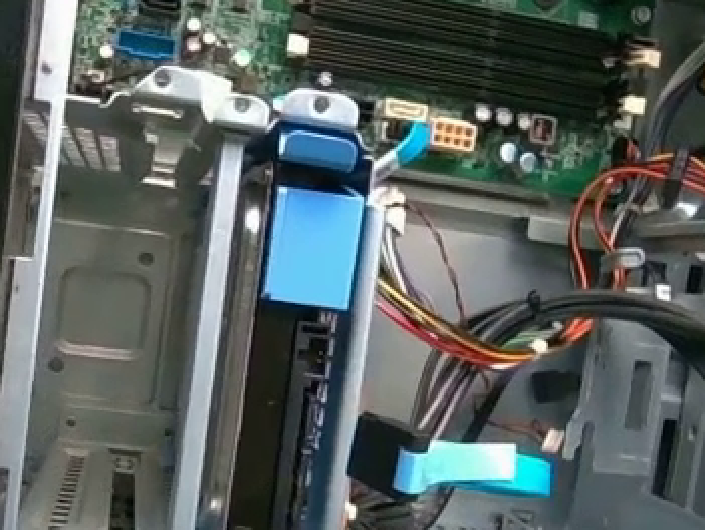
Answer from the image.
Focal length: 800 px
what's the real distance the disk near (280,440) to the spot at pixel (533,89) 0.22 m.
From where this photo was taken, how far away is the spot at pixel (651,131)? 0.37 m.
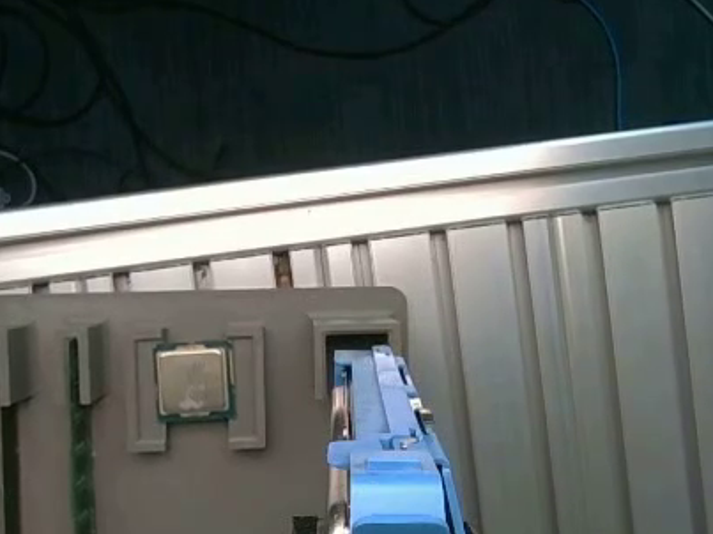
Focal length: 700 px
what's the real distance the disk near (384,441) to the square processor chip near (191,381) 0.20 m.
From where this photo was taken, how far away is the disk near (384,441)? 0.15 m.
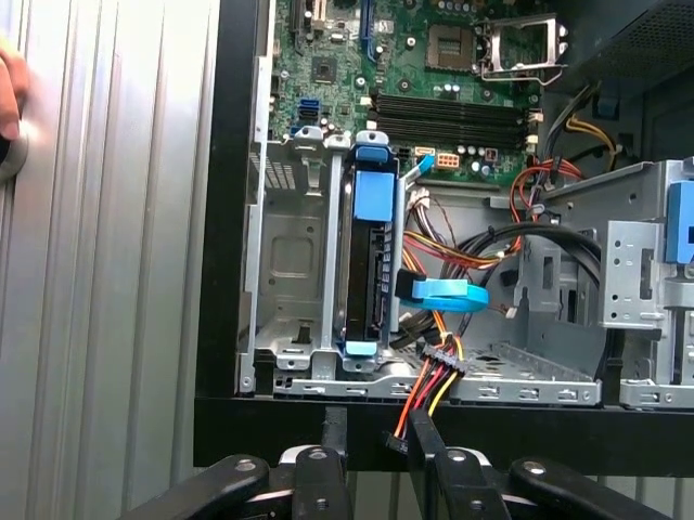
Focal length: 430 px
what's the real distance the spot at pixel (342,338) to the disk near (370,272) 0.04 m.
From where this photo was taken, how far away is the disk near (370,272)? 0.24 m.
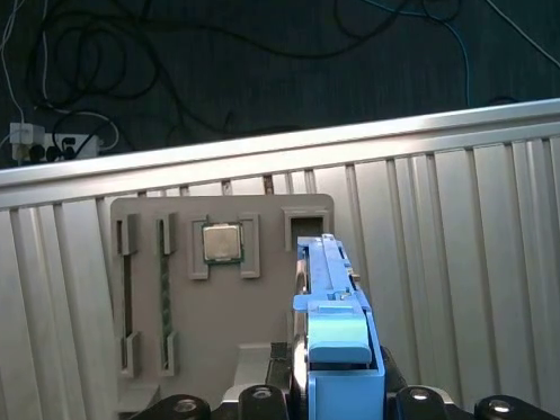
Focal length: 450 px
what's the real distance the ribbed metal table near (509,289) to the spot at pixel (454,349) 0.08 m.
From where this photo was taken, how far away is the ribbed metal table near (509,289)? 0.43 m.
